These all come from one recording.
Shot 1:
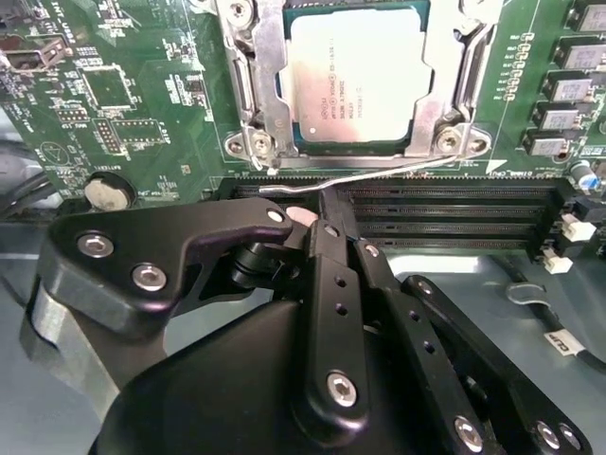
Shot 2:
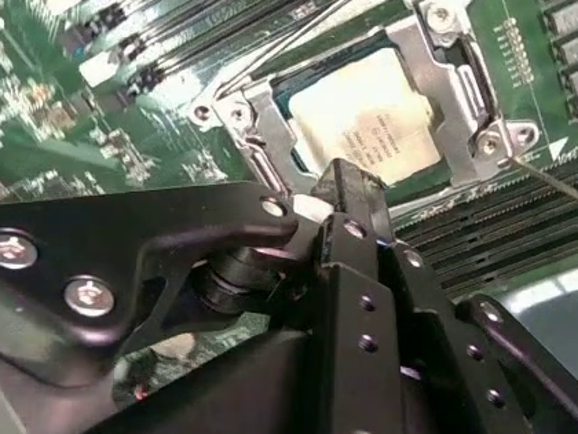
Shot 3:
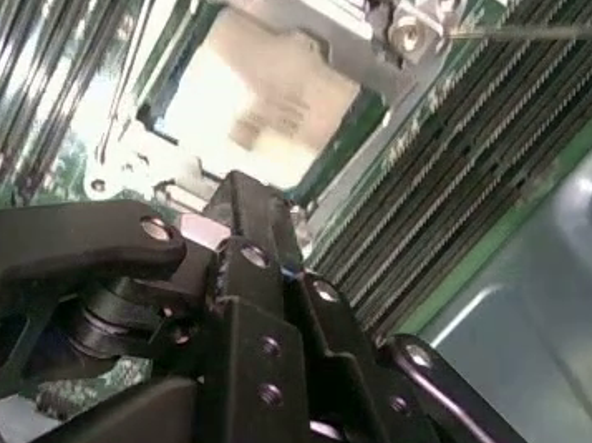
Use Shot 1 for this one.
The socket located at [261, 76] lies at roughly 0.127 m from the camera.
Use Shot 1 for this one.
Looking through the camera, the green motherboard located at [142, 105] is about 0.147 m away.
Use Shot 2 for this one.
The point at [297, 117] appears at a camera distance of 0.180 m.
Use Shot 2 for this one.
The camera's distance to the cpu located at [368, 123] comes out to 0.178 m.
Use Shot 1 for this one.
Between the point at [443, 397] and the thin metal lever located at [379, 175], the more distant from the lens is the thin metal lever located at [379, 175].
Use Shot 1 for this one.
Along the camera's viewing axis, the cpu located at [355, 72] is 0.122 m out.
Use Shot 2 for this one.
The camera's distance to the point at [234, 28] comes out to 0.171 m.
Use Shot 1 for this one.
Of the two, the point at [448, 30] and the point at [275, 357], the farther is the point at [448, 30].
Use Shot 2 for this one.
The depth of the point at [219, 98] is 0.182 m.
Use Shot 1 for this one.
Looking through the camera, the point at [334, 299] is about 0.086 m away.
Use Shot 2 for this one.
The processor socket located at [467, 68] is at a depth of 0.166 m.
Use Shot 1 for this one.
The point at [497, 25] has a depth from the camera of 0.115 m.
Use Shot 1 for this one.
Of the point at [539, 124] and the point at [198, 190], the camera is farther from the point at [198, 190].
